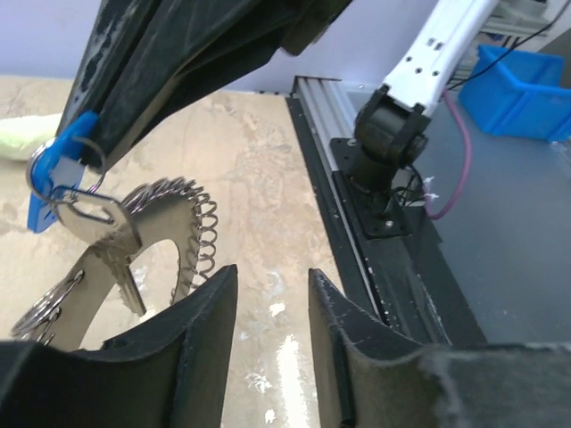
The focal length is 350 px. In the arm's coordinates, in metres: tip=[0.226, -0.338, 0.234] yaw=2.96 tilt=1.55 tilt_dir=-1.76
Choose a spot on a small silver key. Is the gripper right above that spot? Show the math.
Small silver key: at (111, 234)
Spot straight below the gripper: (242, 401)
Gap right in the image ≈ -0.052 m
Gap up in the image ≈ -0.016 m (measured in the arm's xy plane; from this camera angle, the point appears above the landing spot)
Image right, in the arm's axes = (cos(yaw), sin(yaw)) = (cos(2.96), sin(2.96)) = (-0.984, 0.181)
Image up, in the arm's axes = (-sin(yaw), cos(yaw)) = (-0.181, -0.984)
Move = gap right × image right + gap up × image up = -0.052 × (-0.984, 0.181) + (-0.016) × (-0.181, -0.984) = (0.054, 0.006) m
Target = tip + move = (0.226, -0.338) + (0.054, 0.006) = (0.280, -0.332) m
Distance to move = √(0.054² + 0.006²) = 0.054 m
Lined up (within 0.02 m)? 0.054 ≥ 0.02, so no
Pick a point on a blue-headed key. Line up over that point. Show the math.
Blue-headed key: at (58, 167)
Spot straight below the gripper: (242, 401)
Gap right in the image ≈ -0.060 m
Gap up in the image ≈ -0.014 m (measured in the arm's xy plane; from this camera angle, the point appears above the landing spot)
Image right, in the arm's axes = (cos(yaw), sin(yaw)) = (cos(2.96), sin(2.96)) = (-0.984, 0.181)
Image up, in the arm's axes = (-sin(yaw), cos(yaw)) = (-0.181, -0.984)
Move = gap right × image right + gap up × image up = -0.060 × (-0.984, 0.181) + (-0.014) × (-0.181, -0.984) = (0.062, 0.003) m
Target = tip + move = (0.226, -0.338) + (0.062, 0.003) = (0.288, -0.335) m
Distance to move = √(0.062² + 0.003²) = 0.062 m
Already lined up (within 0.02 m)? 0.062 ≥ 0.02, so no
